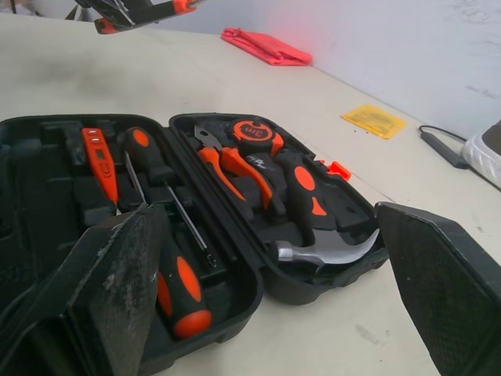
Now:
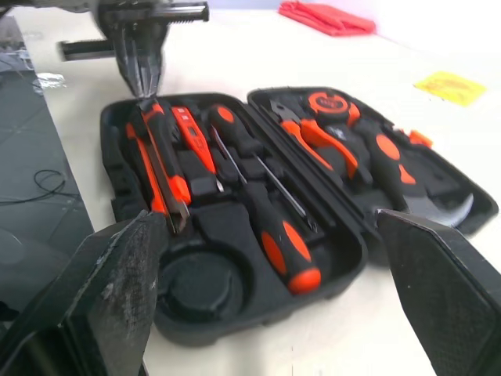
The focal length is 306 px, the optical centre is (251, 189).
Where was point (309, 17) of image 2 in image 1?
[252, 45]
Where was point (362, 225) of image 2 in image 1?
[262, 260]
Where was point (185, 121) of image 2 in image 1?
[94, 143]
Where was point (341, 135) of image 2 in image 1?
[261, 165]
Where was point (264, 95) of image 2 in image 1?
[189, 119]
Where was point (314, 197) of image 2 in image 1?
[219, 229]
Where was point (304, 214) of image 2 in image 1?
[205, 248]
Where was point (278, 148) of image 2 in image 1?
[190, 176]
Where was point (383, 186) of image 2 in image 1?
[296, 218]
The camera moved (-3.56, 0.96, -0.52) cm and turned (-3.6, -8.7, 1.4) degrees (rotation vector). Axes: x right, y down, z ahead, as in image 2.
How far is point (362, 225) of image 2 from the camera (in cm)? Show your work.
In image 1: (262, 260)
Lens distortion: small
Without the rotation = (262, 260) rotated by (3.6, 8.7, -1.4) degrees = (310, 240)
Parallax in x = 310 − 362 = -52 px
Pixels from centre = 310 − 251 = 59 px
Depth = (focal length × move right − pixels from centre × move ahead) ÷ parallax = (306 × (-3.56) − 59 × (-0.52)) ÷ (-52) = (-1089.36 − (-30.68)) ÷ (-52) = -1058.68 ÷ (-52) = 20.4 cm
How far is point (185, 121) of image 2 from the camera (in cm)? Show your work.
In image 1: (94, 143)
Lens distortion: small
Without the rotation = (94, 143) rotated by (3.6, 8.7, -1.4) degrees = (146, 130)
Parallax in x = 146 − 185 = -39 px
Pixels from centre = 146 − 251 = -105 px
Depth = (focal length × move right − pixels from centre × move ahead) ÷ parallax = (306 × (-3.56) − (-105) × (-0.52)) ÷ (-39) = (-1089.36 − 54.6) ÷ (-39) = -1143.96 ÷ (-39) = 29.3 cm
